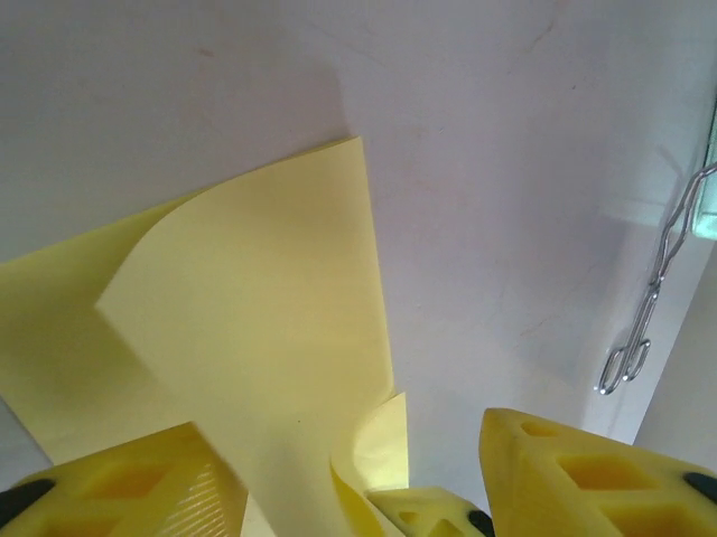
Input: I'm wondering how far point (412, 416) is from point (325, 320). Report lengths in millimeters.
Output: 79
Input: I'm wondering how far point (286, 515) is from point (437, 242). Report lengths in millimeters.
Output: 110
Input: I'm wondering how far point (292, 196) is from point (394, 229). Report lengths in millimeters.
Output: 43
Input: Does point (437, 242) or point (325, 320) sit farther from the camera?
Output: point (437, 242)
